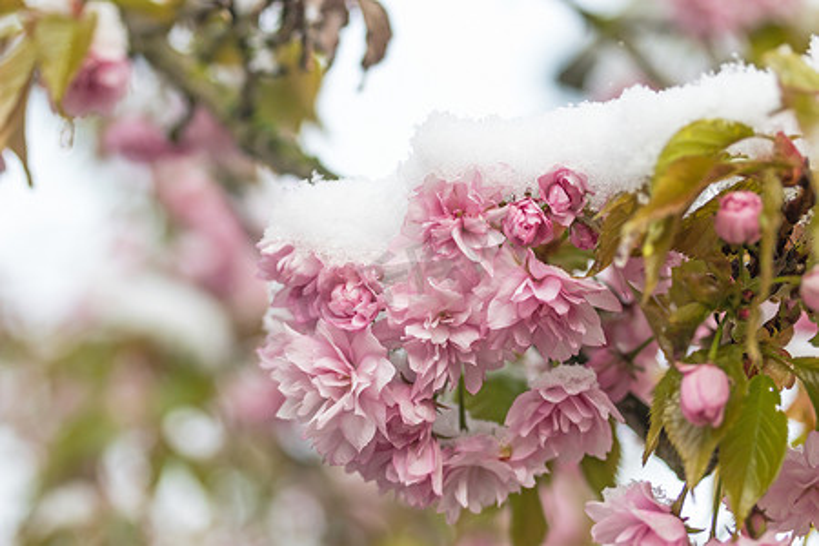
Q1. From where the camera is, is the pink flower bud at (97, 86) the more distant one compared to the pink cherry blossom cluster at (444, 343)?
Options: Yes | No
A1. Yes

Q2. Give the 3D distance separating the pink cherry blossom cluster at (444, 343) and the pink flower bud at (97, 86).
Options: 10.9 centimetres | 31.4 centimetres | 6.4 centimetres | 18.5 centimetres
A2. 31.4 centimetres

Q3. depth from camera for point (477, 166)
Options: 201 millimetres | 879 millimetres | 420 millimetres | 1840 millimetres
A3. 420 millimetres

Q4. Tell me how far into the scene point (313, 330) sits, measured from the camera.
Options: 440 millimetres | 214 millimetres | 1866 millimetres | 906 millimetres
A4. 440 millimetres

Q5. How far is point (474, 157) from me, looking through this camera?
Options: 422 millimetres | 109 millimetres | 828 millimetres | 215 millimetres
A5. 422 millimetres

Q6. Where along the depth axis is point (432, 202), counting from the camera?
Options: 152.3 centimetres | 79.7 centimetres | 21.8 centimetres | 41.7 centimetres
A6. 41.7 centimetres

